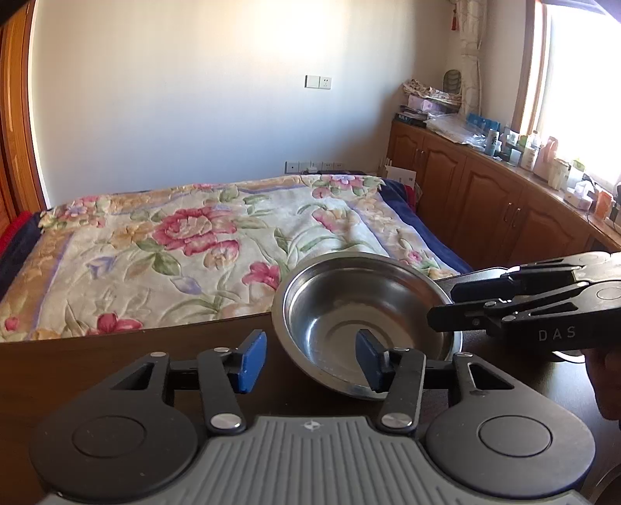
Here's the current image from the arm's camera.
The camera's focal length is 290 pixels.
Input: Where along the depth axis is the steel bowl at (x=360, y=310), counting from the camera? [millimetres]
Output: 213
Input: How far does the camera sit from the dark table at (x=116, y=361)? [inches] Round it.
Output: 7
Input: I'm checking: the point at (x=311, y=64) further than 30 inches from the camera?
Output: yep
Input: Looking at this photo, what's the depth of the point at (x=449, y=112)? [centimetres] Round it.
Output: 156
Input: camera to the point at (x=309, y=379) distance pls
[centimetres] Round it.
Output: 19
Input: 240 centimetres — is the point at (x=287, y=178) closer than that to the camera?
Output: yep
